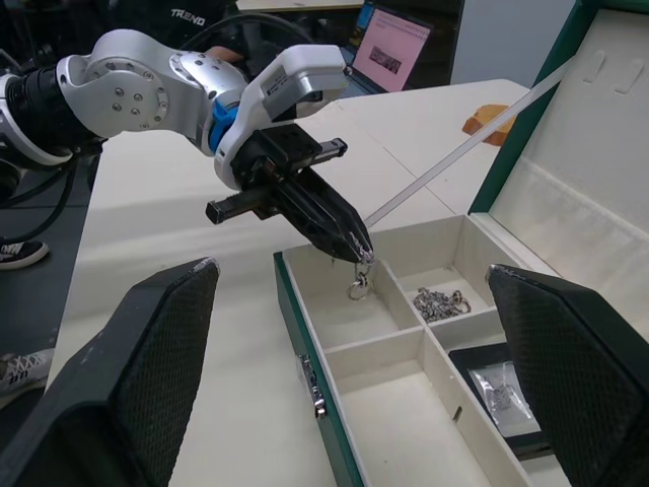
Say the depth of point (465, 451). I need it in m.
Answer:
0.243 m
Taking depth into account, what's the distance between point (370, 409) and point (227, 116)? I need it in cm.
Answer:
22.1 cm
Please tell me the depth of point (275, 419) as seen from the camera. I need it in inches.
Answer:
10.3 in
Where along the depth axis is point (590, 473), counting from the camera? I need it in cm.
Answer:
6.6 cm
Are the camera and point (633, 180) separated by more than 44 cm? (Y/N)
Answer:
N
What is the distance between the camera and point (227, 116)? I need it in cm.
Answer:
26.9 cm
